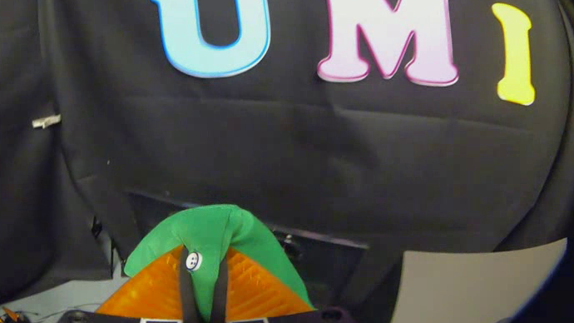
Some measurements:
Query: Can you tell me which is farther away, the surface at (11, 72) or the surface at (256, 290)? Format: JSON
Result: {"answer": "surface at (11, 72)"}
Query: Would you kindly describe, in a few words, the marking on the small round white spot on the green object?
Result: A simple dark face-like design
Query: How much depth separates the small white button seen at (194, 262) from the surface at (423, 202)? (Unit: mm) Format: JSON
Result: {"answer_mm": 588}
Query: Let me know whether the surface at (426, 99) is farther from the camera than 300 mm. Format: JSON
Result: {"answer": true}
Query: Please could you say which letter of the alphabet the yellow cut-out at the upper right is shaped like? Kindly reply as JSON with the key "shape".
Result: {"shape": "letter I"}
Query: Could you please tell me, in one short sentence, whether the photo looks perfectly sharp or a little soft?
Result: The photo looks a little soft, with fine detail slightly blurred.
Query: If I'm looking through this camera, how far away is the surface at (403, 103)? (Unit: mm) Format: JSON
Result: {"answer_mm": 597}
